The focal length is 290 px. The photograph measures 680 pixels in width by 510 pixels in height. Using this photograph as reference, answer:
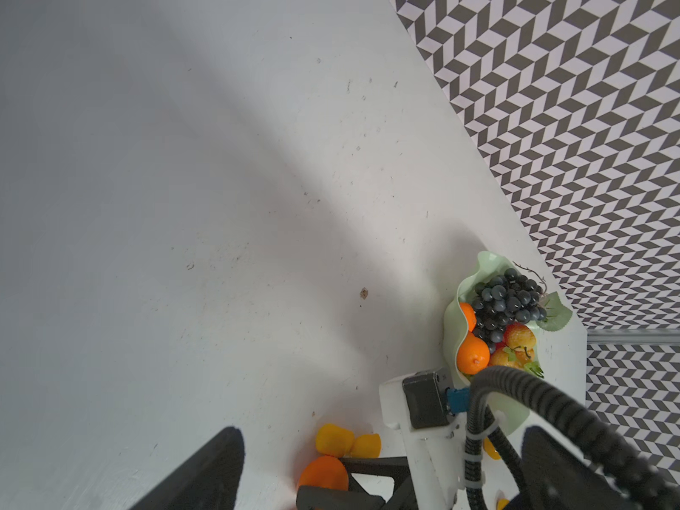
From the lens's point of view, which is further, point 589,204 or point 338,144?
point 589,204

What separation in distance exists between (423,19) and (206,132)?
0.377 m

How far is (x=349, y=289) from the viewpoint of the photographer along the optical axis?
308 mm

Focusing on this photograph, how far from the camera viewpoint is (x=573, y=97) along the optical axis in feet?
1.361

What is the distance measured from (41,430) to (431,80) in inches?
21.21

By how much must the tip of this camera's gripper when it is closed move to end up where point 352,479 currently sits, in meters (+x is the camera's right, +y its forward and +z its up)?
(0.001, 0.141, -0.123)

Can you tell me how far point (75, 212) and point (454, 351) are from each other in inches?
13.80

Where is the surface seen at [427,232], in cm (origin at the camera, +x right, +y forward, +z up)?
(12.6, 39.6, 2.9)

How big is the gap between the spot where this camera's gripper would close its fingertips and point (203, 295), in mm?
179

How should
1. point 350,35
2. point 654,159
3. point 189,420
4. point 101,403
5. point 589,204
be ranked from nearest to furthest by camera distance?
point 101,403 → point 189,420 → point 350,35 → point 654,159 → point 589,204

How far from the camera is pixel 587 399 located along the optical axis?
0.731 metres

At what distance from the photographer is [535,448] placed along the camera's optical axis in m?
0.077

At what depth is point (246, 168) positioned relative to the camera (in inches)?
10.45

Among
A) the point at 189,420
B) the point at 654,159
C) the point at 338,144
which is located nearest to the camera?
the point at 189,420

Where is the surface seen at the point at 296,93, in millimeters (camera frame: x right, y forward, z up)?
(-43, 309, 155)

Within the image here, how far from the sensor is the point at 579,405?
0.202ft

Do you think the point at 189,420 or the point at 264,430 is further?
the point at 264,430

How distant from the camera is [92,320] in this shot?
0.192 metres

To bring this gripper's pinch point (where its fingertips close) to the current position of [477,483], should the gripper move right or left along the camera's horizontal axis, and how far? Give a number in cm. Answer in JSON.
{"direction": "right", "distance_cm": 6.8}

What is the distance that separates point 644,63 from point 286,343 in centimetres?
55.7

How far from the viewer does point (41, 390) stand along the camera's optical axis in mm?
174

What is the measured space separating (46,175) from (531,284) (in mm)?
481

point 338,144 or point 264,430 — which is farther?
point 338,144

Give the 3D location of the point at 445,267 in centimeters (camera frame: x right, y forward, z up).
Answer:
(15.8, 40.8, -1.9)

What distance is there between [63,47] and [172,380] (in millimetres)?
215

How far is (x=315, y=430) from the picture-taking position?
259 mm

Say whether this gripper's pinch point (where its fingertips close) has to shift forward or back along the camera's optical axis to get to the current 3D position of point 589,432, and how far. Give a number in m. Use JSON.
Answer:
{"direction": "back", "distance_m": 0.035}
